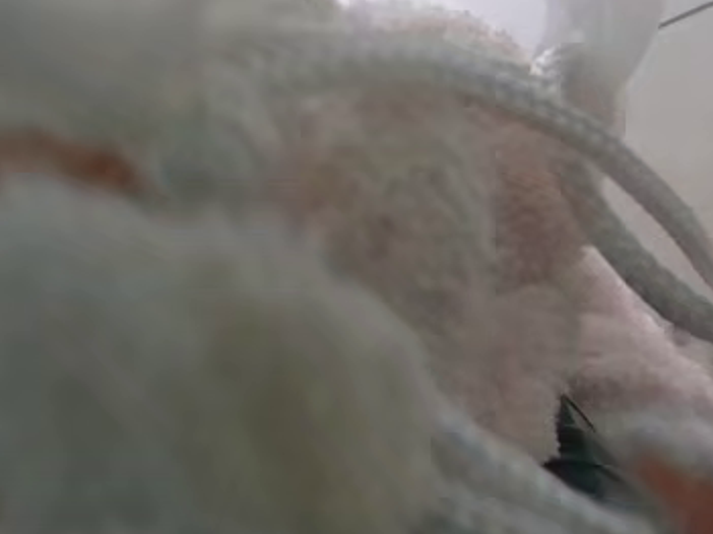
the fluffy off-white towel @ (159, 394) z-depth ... 5.0 cm
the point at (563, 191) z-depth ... 6.9 cm
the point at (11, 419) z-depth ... 5.1 cm
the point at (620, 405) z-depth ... 8.2 cm
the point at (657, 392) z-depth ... 7.9 cm
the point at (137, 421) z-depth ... 5.0 cm
